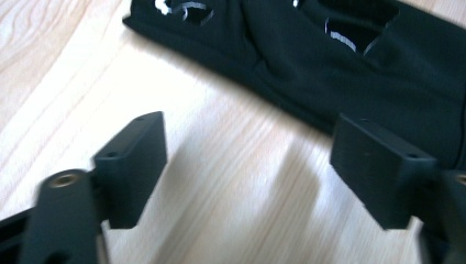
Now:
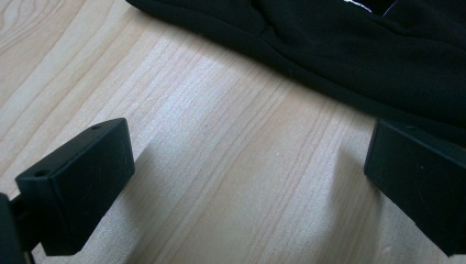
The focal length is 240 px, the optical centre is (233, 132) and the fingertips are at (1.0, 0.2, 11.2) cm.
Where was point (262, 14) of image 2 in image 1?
[254, 47]
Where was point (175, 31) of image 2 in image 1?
[172, 53]
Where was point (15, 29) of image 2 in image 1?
[12, 46]
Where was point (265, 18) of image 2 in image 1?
[257, 50]
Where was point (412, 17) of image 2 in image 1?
[391, 56]
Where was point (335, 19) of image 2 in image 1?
[322, 54]
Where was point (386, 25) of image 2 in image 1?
[366, 63]
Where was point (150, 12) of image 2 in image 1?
[148, 36]
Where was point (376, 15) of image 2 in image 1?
[358, 53]
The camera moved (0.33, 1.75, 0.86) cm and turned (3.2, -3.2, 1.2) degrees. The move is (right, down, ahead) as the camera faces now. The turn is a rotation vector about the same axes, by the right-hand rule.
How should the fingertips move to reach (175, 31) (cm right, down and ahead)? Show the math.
Match in image 1: (172, 53)
Lens distortion: small
With the camera's turn undone = (172, 53) rotated by (-3.2, 3.2, -1.2) degrees = (186, 70)
Parallax in y = 70 - 31 = 39 px
Pixels from centre = 70 - 132 = -62 px
Depth = (focal length * move down - pixels from centre * move ahead) / parallax = (240 * 1.75 - (-62) * 0.86) / 39 = (420 - (-53.32)) / 39 = 473.32 / 39 = 12.1 cm
Right of the camera = (x - centre x) * depth / focal length = (175 - 233) * 12.1 / 240 = -2.9 cm
Down from the camera = (y - centre y) * depth / focal length = (31 - 132) * 12.1 / 240 = -5.1 cm
From the fingertips = (right, down, depth) - fingertips = (-2.9, -5.1, 12.1) - (1.0, 0.2, 11.2) = (-3.9, -5.3, 0.9) cm
Would the fingertips close on that exact spot? no
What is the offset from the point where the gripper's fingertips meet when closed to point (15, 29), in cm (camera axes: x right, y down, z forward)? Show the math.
Match in image 1: (12, 46)
Lens distortion: small
With the camera's turn undone = (12, 46) rotated by (-3.2, 3.2, -1.2) degrees = (38, 69)
Parallax in y = 69 - 29 = 40 px
Pixels from centre = 69 - 132 = -63 px
Depth = (focal length * move down - pixels from centre * move ahead) / parallax = (240 * 1.75 - (-63) * 0.86) / 40 = (420 - (-54.18)) / 40 = 474.18 / 40 = 11.9 cm
Right of the camera = (x - centre x) * depth / focal length = (15 - 233) * 11.9 / 240 = -10.8 cm
Down from the camera = (y - centre y) * depth / focal length = (29 - 132) * 11.9 / 240 = -5.1 cm
From the fingertips = (right, down, depth) - fingertips = (-10.8, -5.1, 11.9) - (1.0, 0.2, 11.2) = (-11.8, -5.3, 0.7) cm
Would the fingertips close on that exact spot? no
